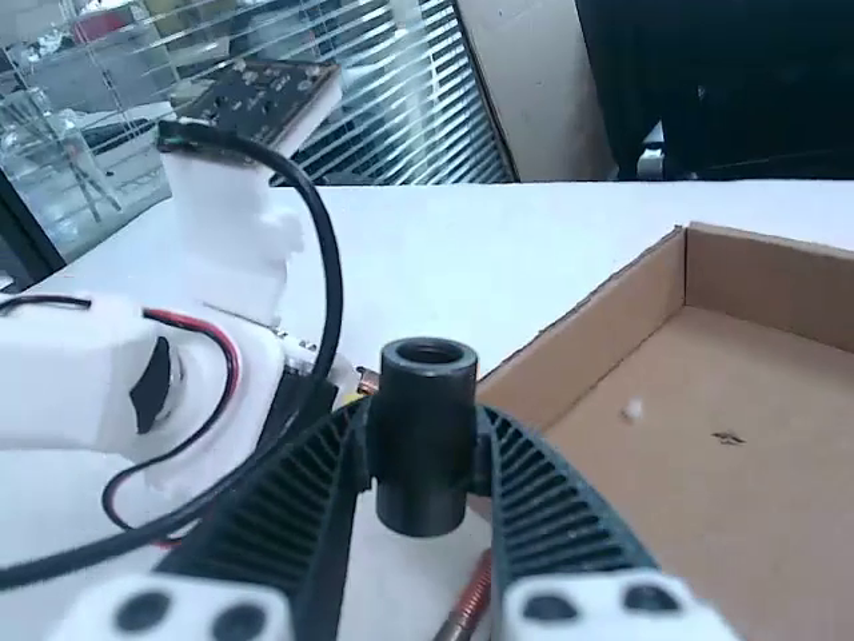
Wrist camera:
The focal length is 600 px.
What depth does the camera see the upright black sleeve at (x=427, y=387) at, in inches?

4 inches

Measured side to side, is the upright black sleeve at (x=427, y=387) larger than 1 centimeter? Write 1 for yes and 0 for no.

1

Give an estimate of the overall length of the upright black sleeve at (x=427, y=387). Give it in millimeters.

39 millimeters

